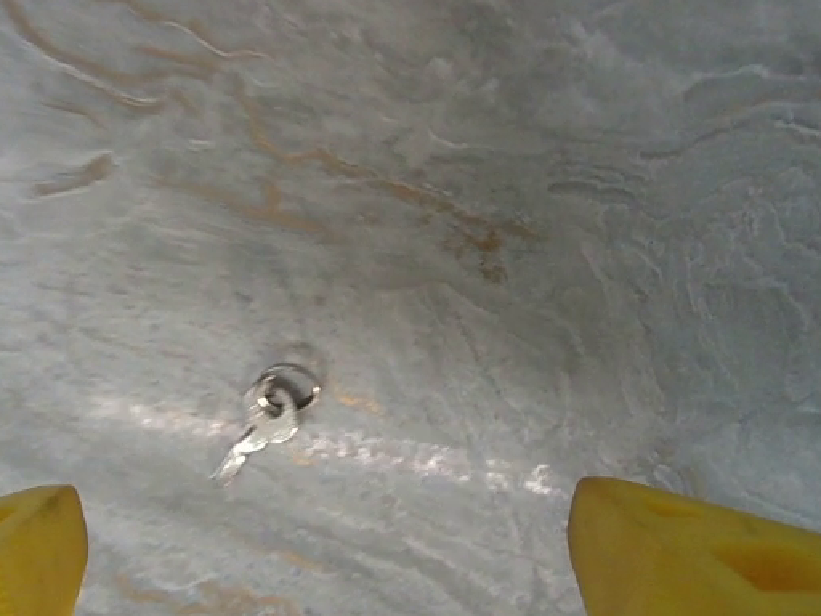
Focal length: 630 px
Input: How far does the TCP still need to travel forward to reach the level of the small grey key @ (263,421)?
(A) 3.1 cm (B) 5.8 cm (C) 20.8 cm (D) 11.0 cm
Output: B
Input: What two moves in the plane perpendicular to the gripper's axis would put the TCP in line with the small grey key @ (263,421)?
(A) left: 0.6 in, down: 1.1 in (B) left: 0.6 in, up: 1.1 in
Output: A
